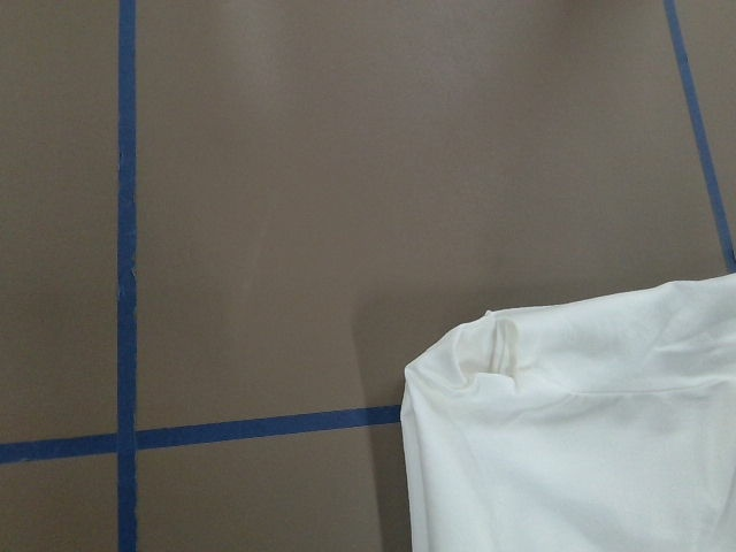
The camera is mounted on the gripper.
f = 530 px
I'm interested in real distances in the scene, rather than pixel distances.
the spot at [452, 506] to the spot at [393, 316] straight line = 4 inches
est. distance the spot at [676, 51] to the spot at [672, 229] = 6 inches
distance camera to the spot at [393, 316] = 13 inches
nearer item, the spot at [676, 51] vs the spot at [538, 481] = The spot at [538, 481]
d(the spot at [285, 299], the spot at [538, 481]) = 7 inches
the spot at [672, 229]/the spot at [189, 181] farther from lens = The spot at [672, 229]
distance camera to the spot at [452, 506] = 11 inches
